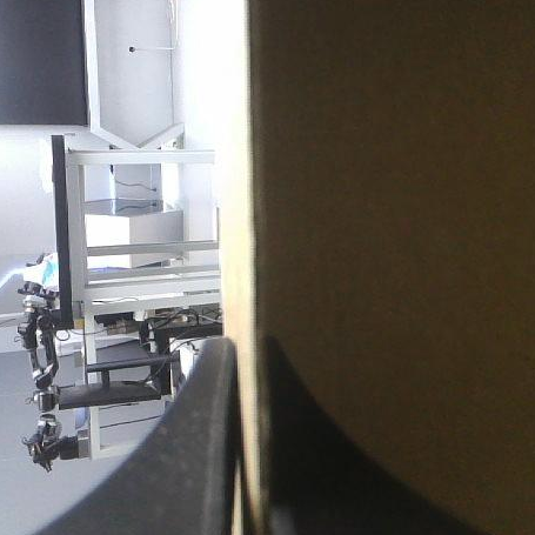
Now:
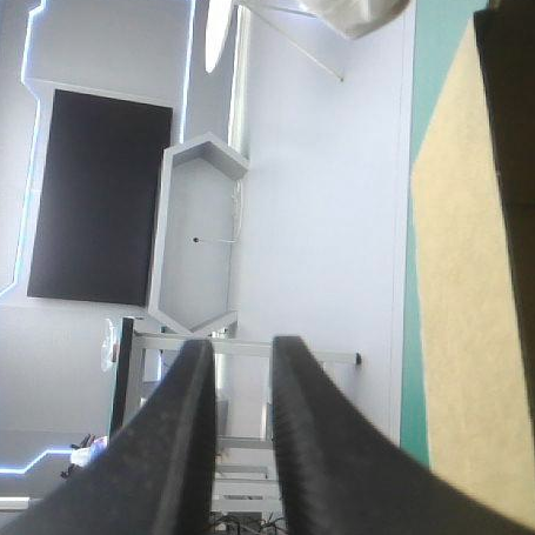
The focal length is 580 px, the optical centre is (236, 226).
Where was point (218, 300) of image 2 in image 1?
[163, 113]
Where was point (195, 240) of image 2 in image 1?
[131, 49]
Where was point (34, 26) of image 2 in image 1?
out of view
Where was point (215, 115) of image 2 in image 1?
out of view
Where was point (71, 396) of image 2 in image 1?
[26, 220]
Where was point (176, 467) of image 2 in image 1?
on the gripper
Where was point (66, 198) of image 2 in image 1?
out of view
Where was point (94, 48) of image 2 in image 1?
out of view
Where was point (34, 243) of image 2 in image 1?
out of view
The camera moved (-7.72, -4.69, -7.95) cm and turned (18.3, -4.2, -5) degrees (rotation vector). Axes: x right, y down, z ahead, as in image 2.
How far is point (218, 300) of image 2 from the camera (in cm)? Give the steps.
Match in image 1: (163, 113)
Lens distortion: small
Corrected for the turn = (163, 113) rotated by (-18.3, 4.2, 5) degrees = (209, 296)
Parallax in x = 209 - 218 = -9 px, too small to triangulate
Depth by eye: about 561.5 cm
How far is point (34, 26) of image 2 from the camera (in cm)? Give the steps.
Match in image 1: out of view, so can't triangulate
Depth by eye: about 505.6 cm
